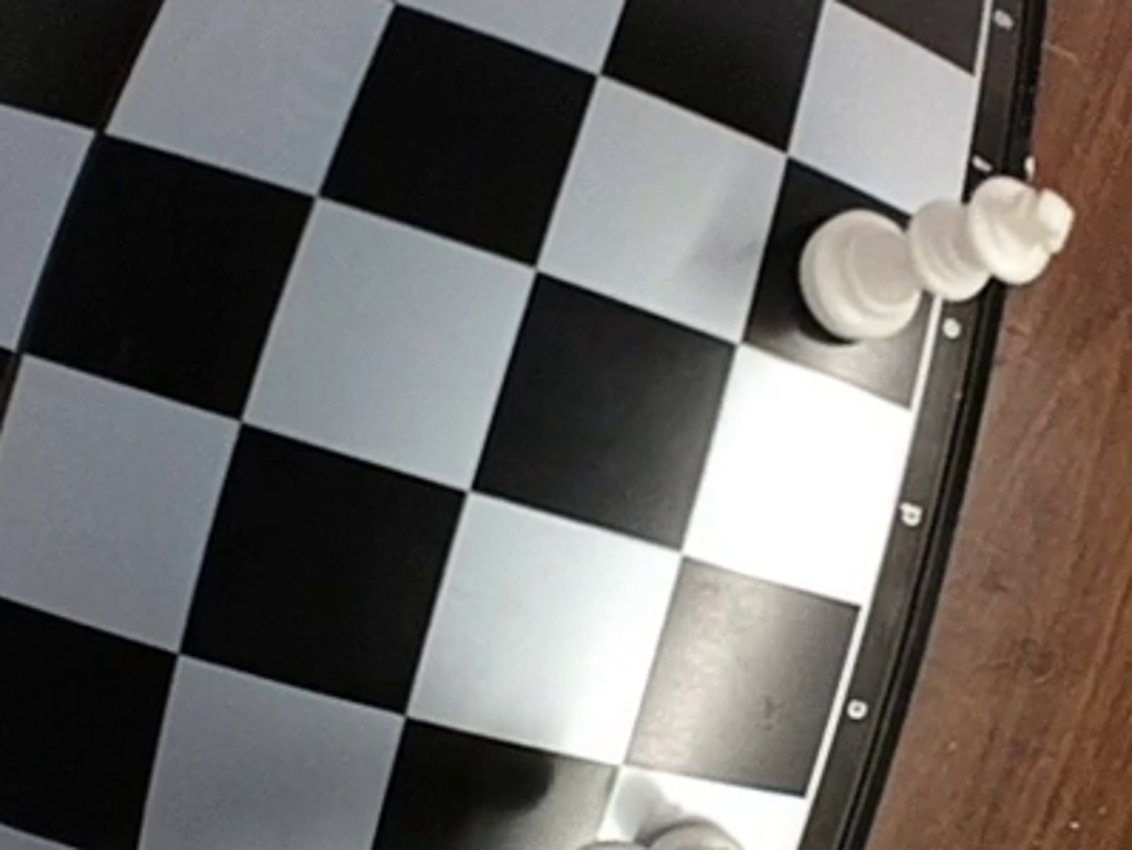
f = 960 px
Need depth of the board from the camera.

12.0 centimetres

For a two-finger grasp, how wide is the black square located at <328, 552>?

3.1 centimetres

